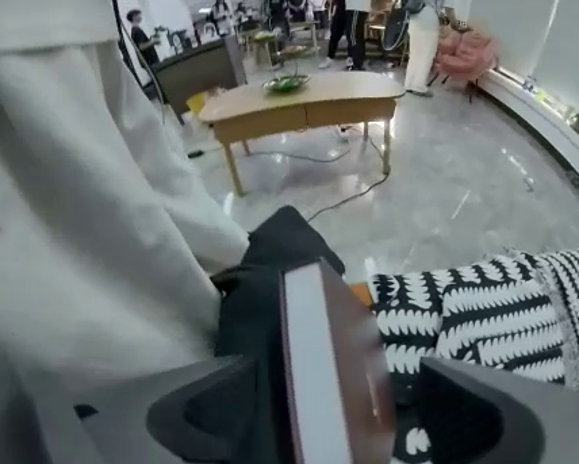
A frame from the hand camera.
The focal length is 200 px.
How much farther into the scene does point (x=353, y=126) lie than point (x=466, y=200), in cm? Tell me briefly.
Point (x=353, y=126) is 57.5 centimetres farther back.
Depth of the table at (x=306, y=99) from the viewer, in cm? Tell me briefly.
Depth: 75.5 centimetres.
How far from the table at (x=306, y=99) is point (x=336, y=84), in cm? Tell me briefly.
It comes to 22.3 centimetres.
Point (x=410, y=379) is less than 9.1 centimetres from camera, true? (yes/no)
No
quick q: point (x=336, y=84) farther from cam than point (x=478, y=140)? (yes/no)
No
